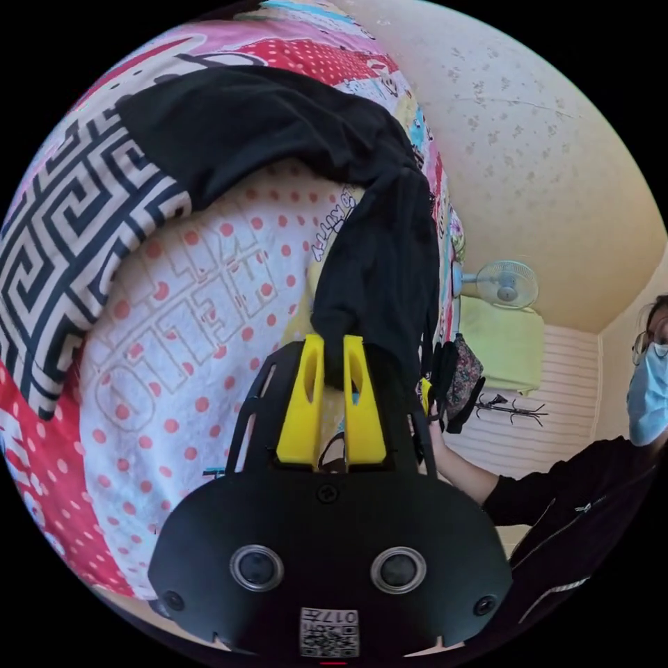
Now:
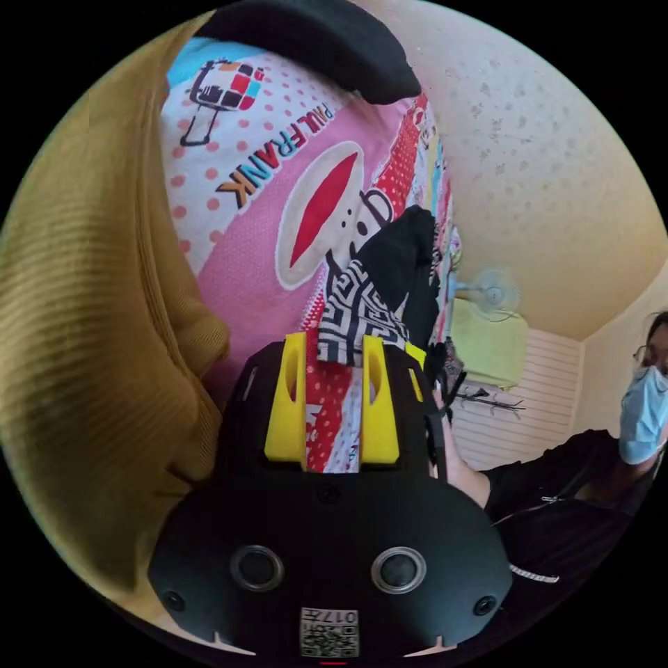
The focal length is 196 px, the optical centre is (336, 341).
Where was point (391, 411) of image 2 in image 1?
moved
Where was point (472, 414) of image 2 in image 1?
[490, 423]
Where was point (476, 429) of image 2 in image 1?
[495, 441]
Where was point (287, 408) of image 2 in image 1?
moved
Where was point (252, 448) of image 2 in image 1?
on the gripper
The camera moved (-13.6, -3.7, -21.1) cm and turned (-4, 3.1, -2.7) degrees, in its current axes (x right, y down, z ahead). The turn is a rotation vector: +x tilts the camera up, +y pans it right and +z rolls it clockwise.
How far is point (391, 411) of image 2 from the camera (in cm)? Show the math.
Match in image 1: it moved, so can't triangulate
Depth by eye ≈ 7.7 cm
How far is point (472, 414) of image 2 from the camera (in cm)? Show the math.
Match in image 1: (490, 423)
Lens distortion: too large to triangulate
Depth by eye ≈ 212.9 cm
